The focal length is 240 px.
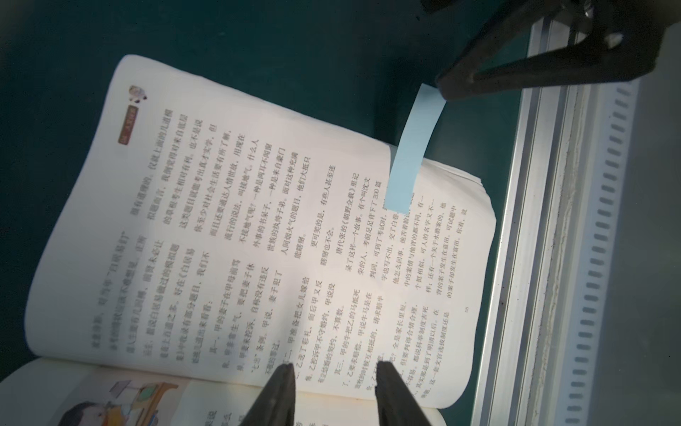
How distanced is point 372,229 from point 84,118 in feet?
0.59

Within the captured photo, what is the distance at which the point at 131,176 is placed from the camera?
0.13 meters

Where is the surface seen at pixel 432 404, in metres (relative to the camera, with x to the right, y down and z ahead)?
(0.072, 0.130, 0.179)

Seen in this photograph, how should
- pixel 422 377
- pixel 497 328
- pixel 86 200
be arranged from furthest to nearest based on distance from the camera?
pixel 497 328 > pixel 422 377 > pixel 86 200

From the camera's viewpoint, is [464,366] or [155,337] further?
[464,366]

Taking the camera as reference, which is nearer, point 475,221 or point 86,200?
point 86,200

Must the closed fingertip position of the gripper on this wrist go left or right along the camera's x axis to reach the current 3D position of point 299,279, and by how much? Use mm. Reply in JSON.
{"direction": "left", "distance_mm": 24}

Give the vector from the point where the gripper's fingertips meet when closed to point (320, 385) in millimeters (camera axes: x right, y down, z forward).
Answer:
(-11, 51, 61)

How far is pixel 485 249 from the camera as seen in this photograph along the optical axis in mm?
191

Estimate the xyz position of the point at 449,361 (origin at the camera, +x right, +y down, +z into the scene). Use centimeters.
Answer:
(8.4, 9.9, 17.8)

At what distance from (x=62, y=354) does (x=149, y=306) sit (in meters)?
0.05

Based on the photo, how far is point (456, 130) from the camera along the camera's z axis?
0.616ft

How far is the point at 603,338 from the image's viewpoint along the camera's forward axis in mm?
230

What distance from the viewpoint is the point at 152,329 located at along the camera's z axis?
0.441 ft

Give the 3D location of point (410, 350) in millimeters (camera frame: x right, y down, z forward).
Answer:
(51, 86, 167)

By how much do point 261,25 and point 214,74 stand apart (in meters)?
0.04

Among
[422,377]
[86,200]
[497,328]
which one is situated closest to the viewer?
[86,200]

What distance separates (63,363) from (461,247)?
10.13 inches

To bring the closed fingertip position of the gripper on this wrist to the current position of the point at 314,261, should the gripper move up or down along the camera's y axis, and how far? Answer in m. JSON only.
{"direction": "up", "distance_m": 0.026}

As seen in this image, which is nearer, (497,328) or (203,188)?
(203,188)

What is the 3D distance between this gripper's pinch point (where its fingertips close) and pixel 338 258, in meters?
0.07

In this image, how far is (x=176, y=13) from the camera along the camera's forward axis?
0.14 metres

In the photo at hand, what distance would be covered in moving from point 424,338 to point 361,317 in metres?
0.05

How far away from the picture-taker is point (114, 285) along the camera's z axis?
0.13 m

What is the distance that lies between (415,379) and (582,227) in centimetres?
20.6

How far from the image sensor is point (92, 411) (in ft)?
0.39

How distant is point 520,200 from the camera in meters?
0.21
